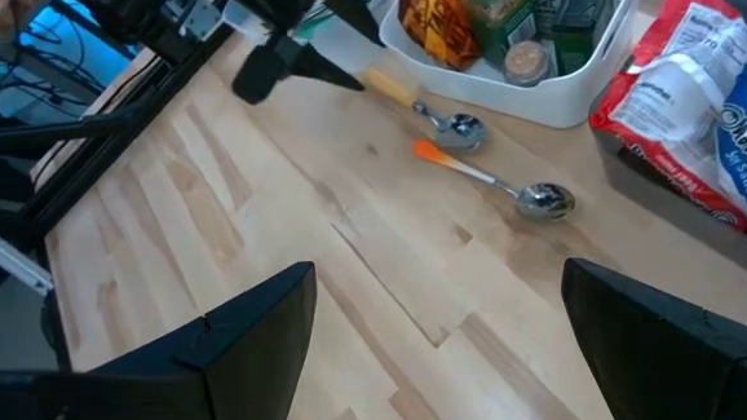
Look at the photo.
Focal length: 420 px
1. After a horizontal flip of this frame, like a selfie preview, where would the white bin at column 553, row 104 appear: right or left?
Left.
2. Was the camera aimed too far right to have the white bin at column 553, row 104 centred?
No.
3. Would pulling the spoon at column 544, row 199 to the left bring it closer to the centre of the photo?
Yes.
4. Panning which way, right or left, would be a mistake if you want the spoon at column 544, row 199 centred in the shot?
Left.
